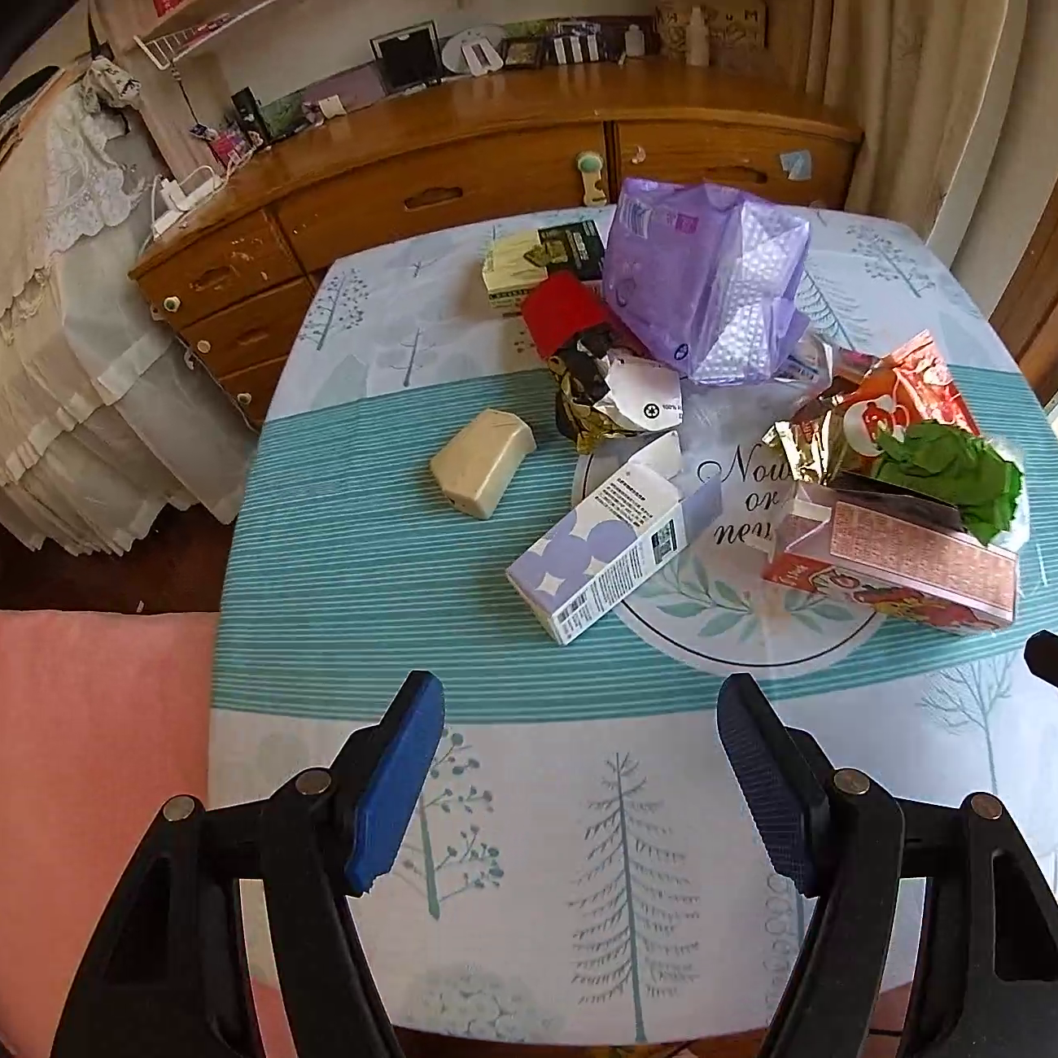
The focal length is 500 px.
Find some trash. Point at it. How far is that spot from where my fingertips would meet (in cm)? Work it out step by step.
Where the fingertips would meet: pixel (576, 686), depth ≈ 13.1 cm
Trash: pixel (631, 526), depth ≈ 25.4 cm
Ahead = object depth - fingertip depth = 25.4 - 13.1 = 12.3 cm
Right of the fingertips ≈ 2.8 cm
Down from the fingertips ≈ -4.9 cm
Distance = √(ahead² + right² + down²) = √(12.3² + 2.8² + (-4.9)²) = 13.5 cm
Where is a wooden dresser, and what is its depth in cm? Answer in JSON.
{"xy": [459, 152], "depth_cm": 50.1}
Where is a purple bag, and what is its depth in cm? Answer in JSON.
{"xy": [703, 266], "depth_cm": 22.0}
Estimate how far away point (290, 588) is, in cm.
30.3
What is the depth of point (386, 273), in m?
0.44
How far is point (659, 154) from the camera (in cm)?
50.6
